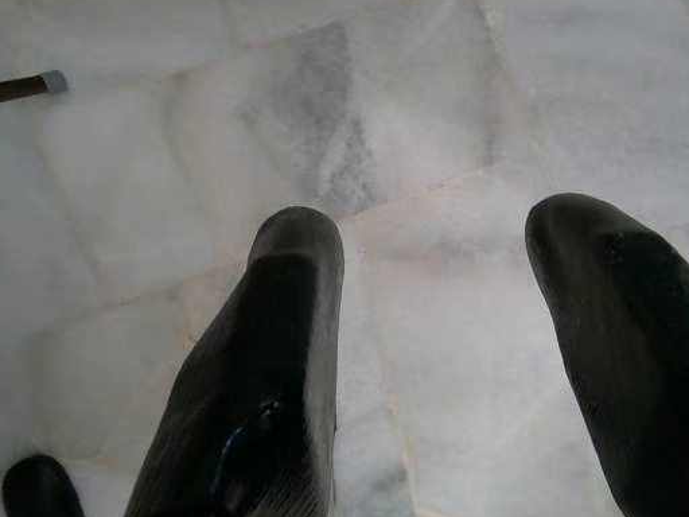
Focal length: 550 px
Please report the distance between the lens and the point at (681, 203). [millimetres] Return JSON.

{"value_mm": 675}

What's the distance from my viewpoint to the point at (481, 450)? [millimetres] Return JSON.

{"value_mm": 647}

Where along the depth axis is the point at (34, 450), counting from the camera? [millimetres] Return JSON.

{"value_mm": 653}

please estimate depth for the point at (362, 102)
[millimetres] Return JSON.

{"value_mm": 683}

